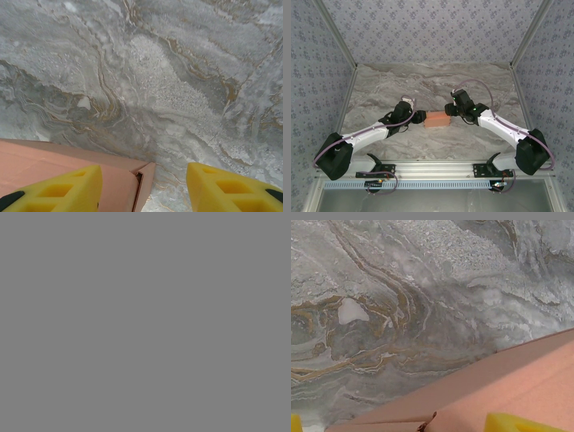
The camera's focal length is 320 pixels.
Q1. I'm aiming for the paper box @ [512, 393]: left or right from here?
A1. Right.

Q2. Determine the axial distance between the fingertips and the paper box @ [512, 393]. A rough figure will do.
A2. 2 cm.

